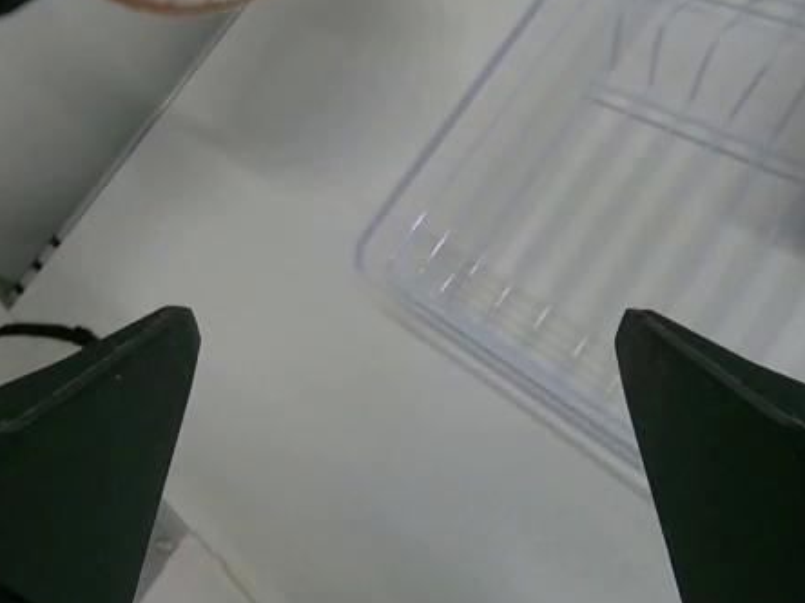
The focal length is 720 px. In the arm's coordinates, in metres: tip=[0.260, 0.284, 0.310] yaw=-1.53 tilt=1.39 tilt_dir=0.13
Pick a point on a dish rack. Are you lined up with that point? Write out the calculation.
Dish rack: pixel (640, 142)
Going straight down, the gripper lands at: (637, 514)
Error right in the picture: about 0.041 m
Error up in the picture: about 0.244 m
Picture right, in the arm's axes = (cos(yaw), sin(yaw)) = (cos(-1.53), sin(-1.53)) = (0.041, -0.999)
Picture up, in the arm's axes = (-sin(yaw), cos(yaw)) = (0.999, 0.041)
Move = error right * picture right + error up * picture up = 0.041 * (0.041, -0.999) + 0.244 * (0.999, 0.041) = (0.245, -0.031) m
Goal = tip + move = (0.260, 0.284) + (0.245, -0.031) = (0.505, 0.253) m
Length of the move = sqrt(0.245^2 + (-0.031)^2) = 0.247 m
Lined up (within 0.02 m)? 0.247 >= 0.02, so no
